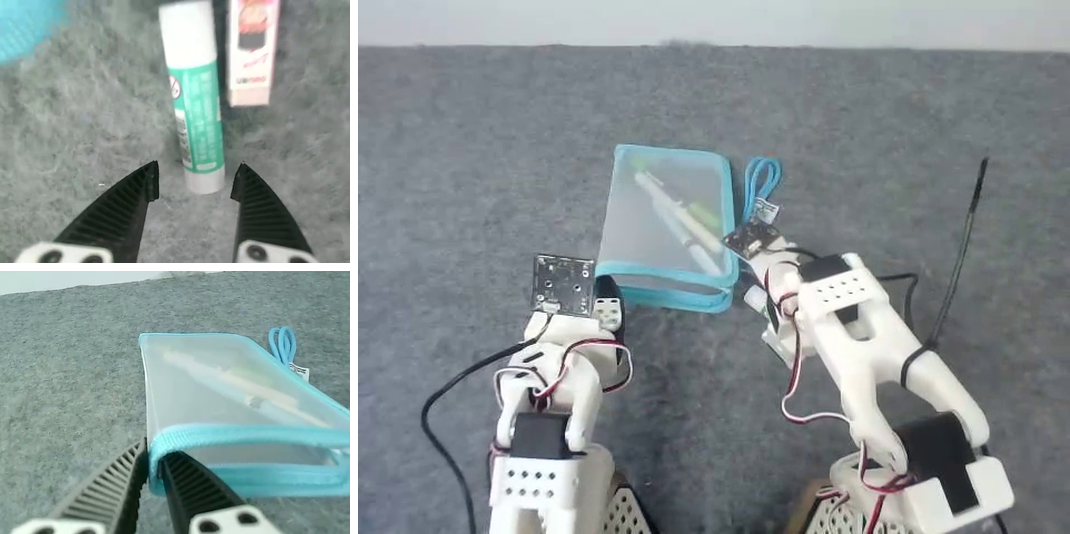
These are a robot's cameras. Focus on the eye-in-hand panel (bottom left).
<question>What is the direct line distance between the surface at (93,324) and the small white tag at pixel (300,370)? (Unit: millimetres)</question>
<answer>257 mm</answer>
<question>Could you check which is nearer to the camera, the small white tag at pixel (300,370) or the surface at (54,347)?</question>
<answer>the small white tag at pixel (300,370)</answer>
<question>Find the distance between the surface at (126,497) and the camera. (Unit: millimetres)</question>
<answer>86 mm</answer>
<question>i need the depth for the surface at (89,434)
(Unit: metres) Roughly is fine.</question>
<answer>0.23 m</answer>
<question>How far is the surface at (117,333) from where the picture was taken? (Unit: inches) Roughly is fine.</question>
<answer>12 in</answer>
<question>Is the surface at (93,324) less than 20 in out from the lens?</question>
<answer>yep</answer>
